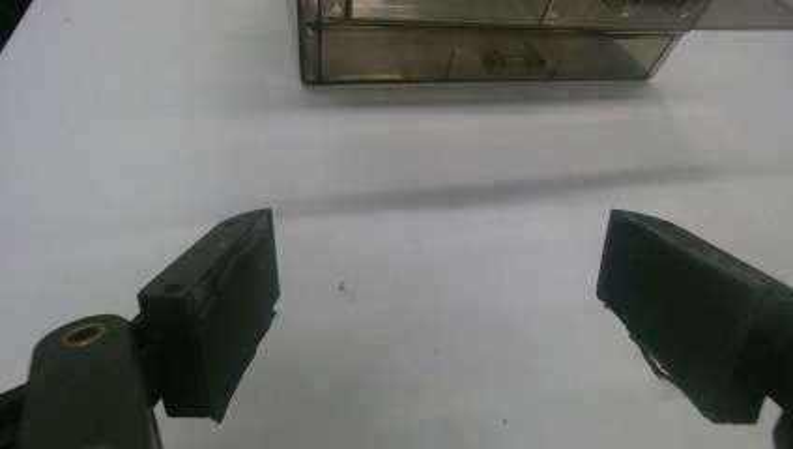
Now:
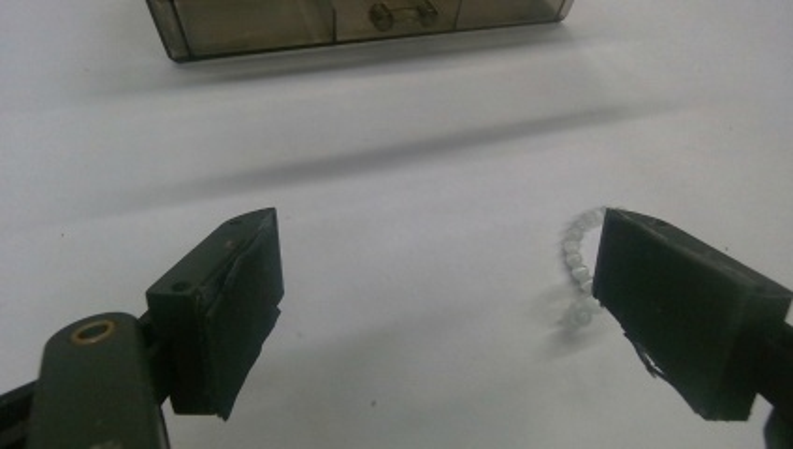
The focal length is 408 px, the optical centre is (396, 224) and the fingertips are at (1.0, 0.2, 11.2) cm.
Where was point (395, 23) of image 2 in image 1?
[506, 68]
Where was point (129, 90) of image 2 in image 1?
[266, 106]
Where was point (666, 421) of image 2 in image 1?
out of view
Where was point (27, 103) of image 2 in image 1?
[179, 110]
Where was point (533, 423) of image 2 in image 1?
out of view
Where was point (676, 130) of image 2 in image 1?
[764, 194]
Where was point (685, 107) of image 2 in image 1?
[772, 173]
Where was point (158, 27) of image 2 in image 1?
[300, 52]
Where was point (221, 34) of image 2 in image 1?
[351, 64]
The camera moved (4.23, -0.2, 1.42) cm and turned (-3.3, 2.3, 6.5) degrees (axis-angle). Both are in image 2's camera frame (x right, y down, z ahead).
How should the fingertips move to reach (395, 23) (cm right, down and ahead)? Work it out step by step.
Match in image 1: (506, 68)
Lens distortion: small
With the camera's turn undone = (506, 68) rotated by (3.3, -2.3, -6.5) degrees = (471, 31)
Disparity in x = 471 − 395 = 76 px
Pixels from centre = 471 − 396 = 75 px
Depth = (focal length × move right − pixels from centre × move ahead) / disparity = (408 × 4.23 − 75 × 1.42) / 76 = (1725.84 − 106.5) / 76 = 1619.34 / 76 = 21.3 cm
Right of the camera = (x − centre x) × depth / focal length = (395 − 396) × 21.3 / 408 = -0.1 cm
Down from the camera = (y − centre y) × depth / focal length = (23 − 224) × 21.3 / 408 = -10.5 cm
From the fingertips = (right, down, depth) − fingertips = (-0.1, -10.5, 21.3) − (1.0, 0.2, 11.2) = (-1.1, -10.7, 10.1) cm
Would the fingertips close on that exact spot? no
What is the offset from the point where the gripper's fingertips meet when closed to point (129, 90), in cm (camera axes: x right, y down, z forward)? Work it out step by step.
Match in image 1: (266, 106)
Lens distortion: small
With the camera's turn undone = (266, 106) rotated by (3.3, -2.3, -6.5) degrees = (231, 95)
Disparity in x = 231 − 129 = 102 px
Pixels from centre = 231 − 396 = -165 px
Depth = (focal length × move right − pixels from centre × move ahead) / disparity = (408 × 4.23 − (-165) × 1.42) / 102 = (1725.84 − (-234.3)) / 102 = 1960.14 / 102 = 19.2 cm
Right of the camera ≈ -12.7 cm
Down from the camera ≈ -6.4 cm
From the fingertips = (right, down, depth) − fingertips = (-12.7, -6.4, 19.2) − (1.0, 0.2, 11.2) = (-13.7, -6.6, 8.0) cm
Would the fingertips close on that exact spot? no
